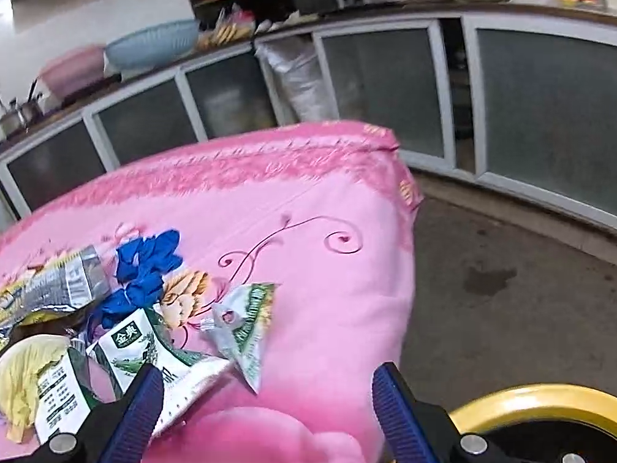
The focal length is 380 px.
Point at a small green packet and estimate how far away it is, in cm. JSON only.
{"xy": [248, 325], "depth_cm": 26.9}
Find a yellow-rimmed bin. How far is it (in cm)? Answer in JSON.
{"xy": [515, 405], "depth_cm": 23.0}
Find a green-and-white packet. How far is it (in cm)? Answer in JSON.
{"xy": [140, 351], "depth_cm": 29.3}
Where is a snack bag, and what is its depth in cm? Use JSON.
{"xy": [42, 294], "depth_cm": 36.2}
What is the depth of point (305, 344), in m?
0.281
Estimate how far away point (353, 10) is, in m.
1.330
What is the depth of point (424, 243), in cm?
118.6
